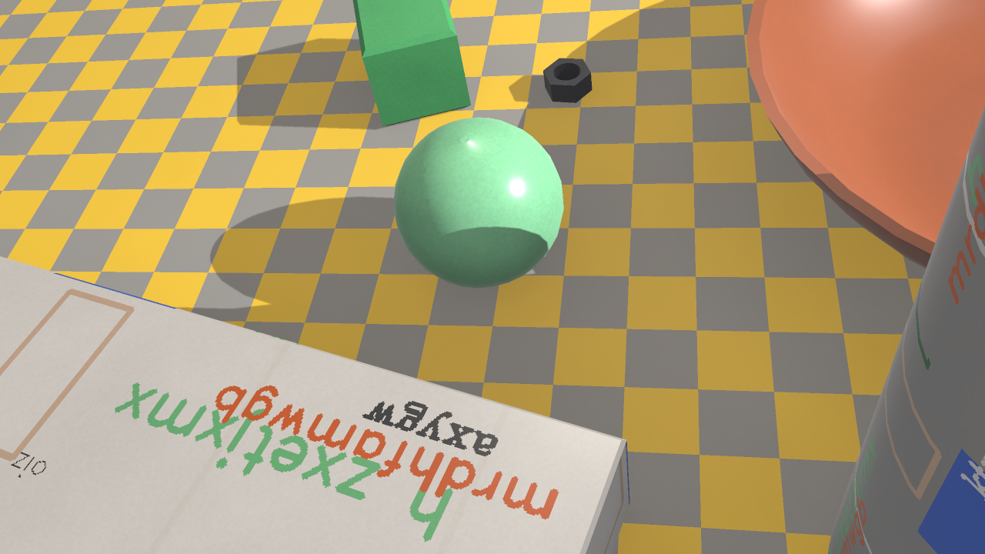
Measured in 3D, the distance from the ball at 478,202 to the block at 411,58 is 8 centimeters.
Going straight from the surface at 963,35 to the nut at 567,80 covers 11 centimeters.
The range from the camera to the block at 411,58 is 26 centimeters.
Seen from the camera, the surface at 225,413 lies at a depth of 18 centimeters.
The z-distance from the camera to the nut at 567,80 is 27 centimeters.
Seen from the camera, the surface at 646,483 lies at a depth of 19 centimeters.
